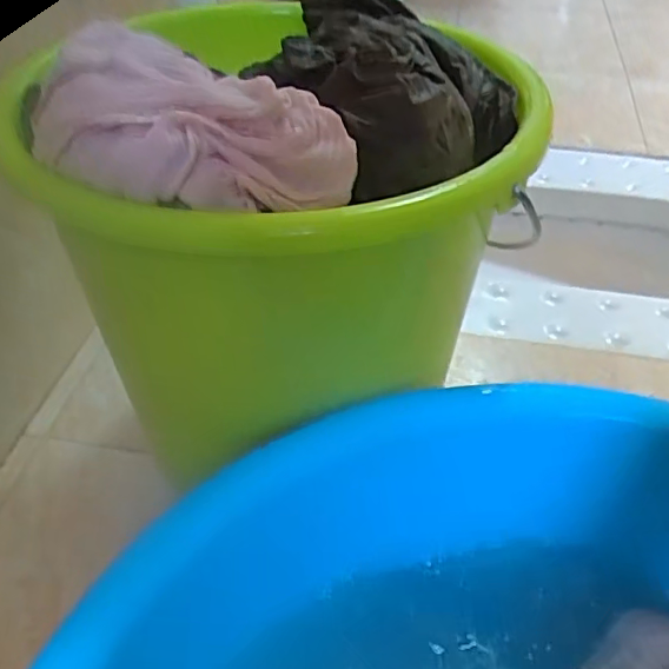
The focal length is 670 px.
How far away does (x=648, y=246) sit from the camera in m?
0.942

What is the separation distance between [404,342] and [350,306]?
4.7 cm

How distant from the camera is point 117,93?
11.02 inches

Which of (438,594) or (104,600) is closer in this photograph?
(104,600)

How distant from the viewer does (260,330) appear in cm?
39.9

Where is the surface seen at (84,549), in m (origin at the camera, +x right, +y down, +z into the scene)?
(-0.190, 0.163, 0.509)

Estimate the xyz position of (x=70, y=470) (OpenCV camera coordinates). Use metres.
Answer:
(-0.218, 0.112, 0.553)

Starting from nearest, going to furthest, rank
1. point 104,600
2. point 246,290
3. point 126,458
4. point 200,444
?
point 104,600
point 246,290
point 200,444
point 126,458

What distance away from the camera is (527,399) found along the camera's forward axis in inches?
15.50

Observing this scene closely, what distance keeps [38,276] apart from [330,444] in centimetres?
29.1

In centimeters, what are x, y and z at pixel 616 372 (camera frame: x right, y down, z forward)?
(28.4, 3.9, 67.4)

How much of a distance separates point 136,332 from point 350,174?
0.196 meters

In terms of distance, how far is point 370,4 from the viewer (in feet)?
1.424

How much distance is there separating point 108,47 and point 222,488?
8.32 inches

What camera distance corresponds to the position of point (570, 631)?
404 mm

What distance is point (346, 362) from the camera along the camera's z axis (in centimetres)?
41.2

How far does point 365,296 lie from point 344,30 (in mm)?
141

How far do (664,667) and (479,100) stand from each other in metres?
0.349

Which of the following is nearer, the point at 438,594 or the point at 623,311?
the point at 438,594

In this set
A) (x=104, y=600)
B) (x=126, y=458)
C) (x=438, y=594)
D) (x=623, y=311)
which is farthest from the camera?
(x=623, y=311)

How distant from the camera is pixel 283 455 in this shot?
353 mm

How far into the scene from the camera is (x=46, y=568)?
497mm

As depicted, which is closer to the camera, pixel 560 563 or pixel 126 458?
pixel 560 563
